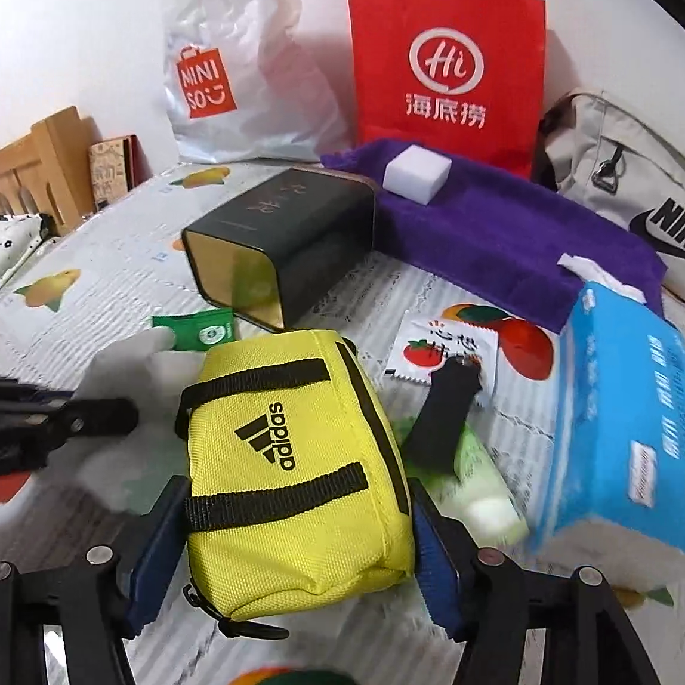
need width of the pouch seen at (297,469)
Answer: About 2.6 inches across.
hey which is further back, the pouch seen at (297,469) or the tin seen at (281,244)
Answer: It's the tin.
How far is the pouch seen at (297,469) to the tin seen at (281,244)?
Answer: ~4.9 inches
